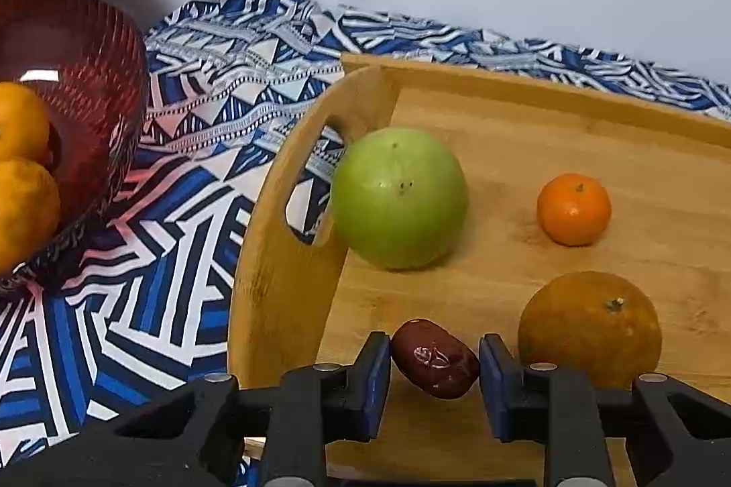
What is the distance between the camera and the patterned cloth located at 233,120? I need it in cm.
Approximately 31.1 centimetres
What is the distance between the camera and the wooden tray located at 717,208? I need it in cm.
Approximately 27.2 centimetres
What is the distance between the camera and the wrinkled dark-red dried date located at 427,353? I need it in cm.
Approximately 16.8 centimetres
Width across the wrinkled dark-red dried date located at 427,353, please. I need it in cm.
Approximately 2.2 centimetres
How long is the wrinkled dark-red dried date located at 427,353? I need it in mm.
Approximately 32 millimetres
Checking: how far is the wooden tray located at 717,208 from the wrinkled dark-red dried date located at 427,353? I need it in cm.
Approximately 21.0 centimetres
